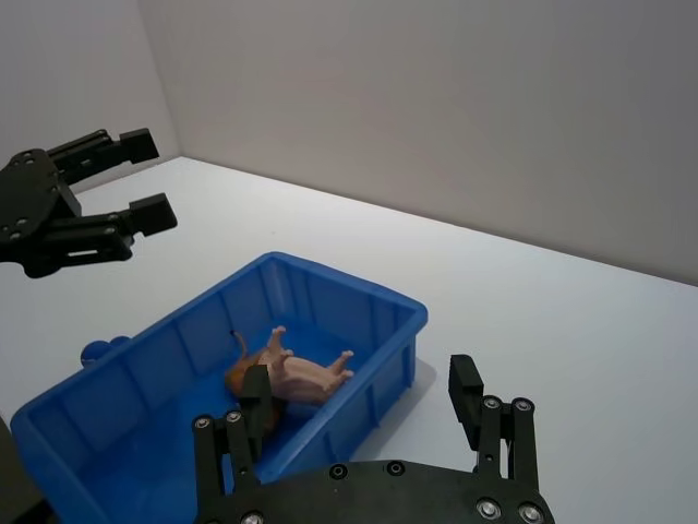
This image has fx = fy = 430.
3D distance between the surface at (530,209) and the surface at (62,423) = 491 mm
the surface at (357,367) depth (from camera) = 377 mm
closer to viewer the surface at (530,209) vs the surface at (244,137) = the surface at (530,209)
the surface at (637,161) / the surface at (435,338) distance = 257 mm
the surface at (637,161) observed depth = 406 mm
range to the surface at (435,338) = 396 mm
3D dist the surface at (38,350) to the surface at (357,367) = 334 mm
